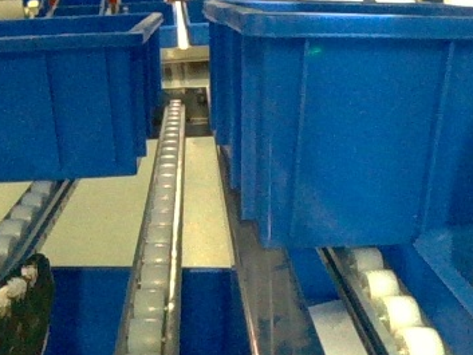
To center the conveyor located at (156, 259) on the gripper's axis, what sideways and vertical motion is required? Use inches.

left 2.7in; down 9.6in

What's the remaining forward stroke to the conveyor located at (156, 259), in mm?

271mm

